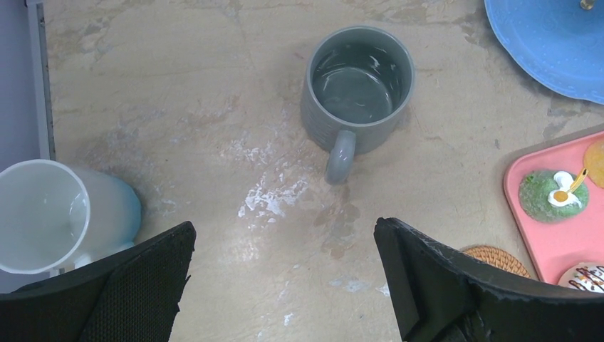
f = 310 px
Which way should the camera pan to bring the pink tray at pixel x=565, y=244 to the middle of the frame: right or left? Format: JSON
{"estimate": "right"}
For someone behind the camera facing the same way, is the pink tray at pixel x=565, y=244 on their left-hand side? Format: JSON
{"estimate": "no"}
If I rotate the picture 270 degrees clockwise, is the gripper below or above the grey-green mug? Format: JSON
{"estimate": "below"}
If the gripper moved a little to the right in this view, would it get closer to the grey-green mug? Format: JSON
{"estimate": "yes"}
